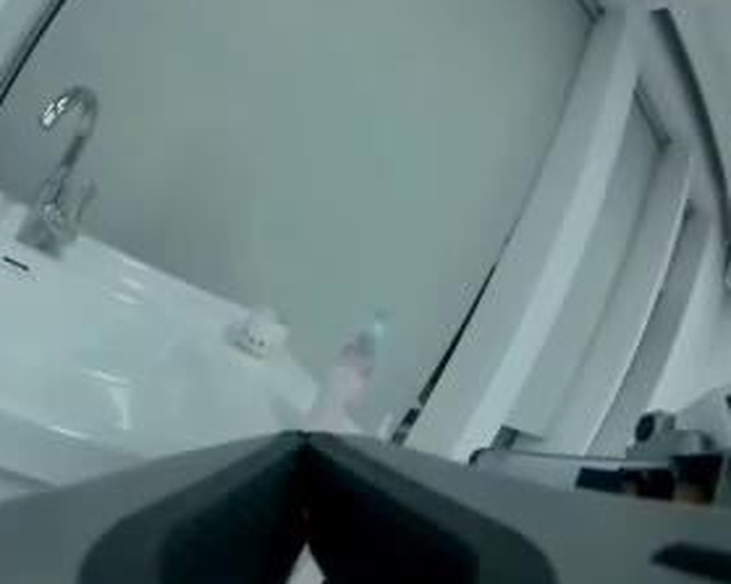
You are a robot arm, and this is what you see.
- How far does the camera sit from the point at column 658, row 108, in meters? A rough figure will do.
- Approx. 1.84 m
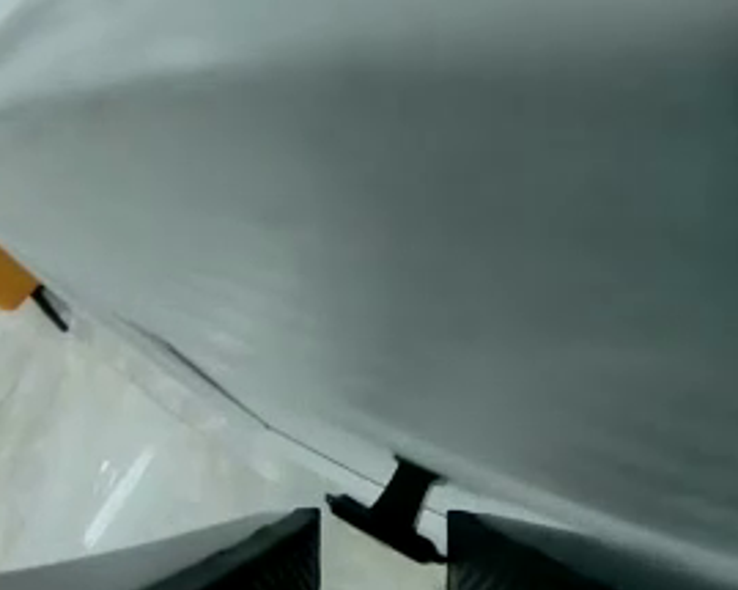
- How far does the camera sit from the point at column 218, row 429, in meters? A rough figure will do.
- Approx. 0.74 m
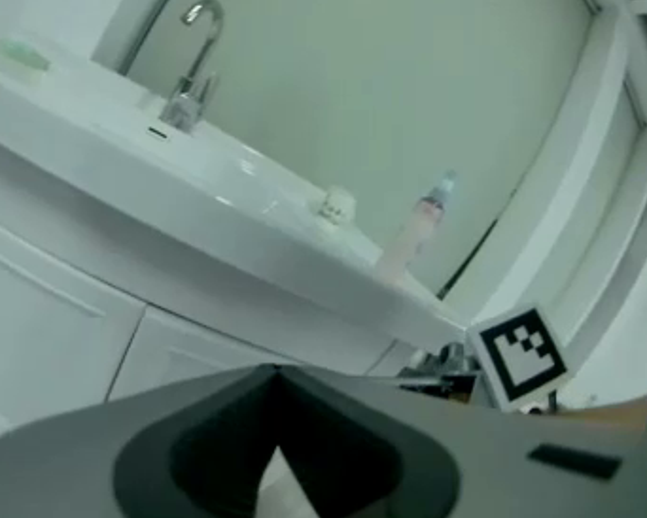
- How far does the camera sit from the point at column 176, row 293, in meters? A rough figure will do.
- Approx. 0.26 m
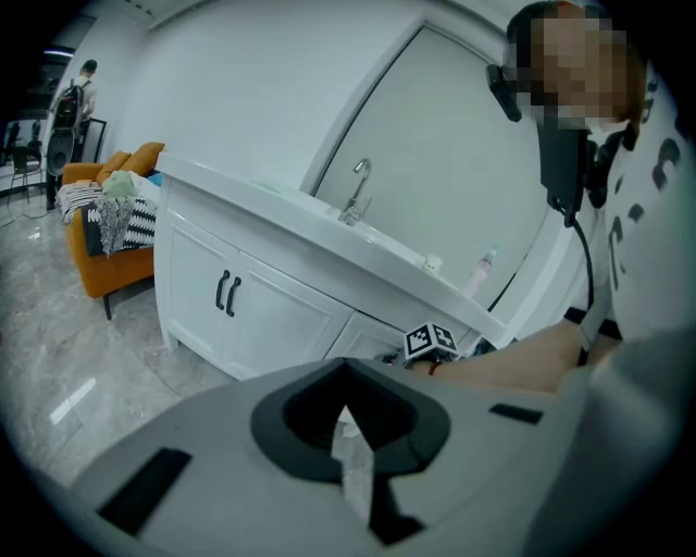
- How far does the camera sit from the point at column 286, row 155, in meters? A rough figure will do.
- Approx. 0.64 m
